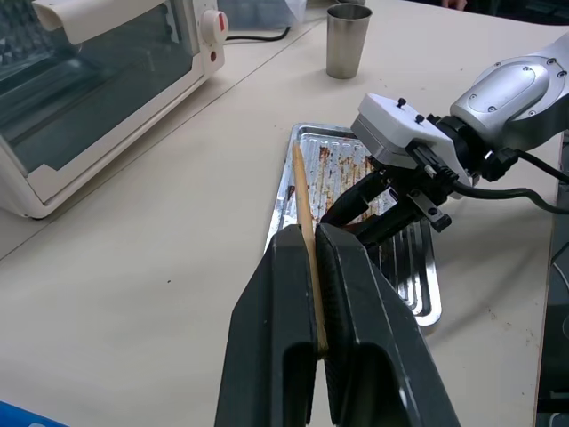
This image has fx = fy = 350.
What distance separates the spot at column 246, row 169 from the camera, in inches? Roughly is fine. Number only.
15
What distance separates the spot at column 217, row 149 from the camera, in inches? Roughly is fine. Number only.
16
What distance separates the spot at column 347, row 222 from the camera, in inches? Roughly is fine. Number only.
12
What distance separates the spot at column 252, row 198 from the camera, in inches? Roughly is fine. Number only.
14
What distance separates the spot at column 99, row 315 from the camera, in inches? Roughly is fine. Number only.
11
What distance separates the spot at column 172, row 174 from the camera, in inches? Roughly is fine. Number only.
15
